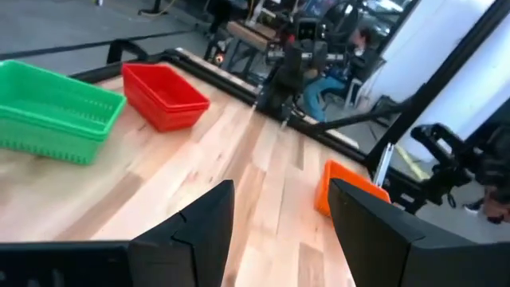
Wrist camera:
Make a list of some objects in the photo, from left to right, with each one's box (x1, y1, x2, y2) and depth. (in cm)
green plastic basket: [0, 61, 126, 164], 38.8 cm
red plastic basket: [122, 64, 210, 132], 58.3 cm
orange plastic basket: [314, 160, 390, 217], 57.7 cm

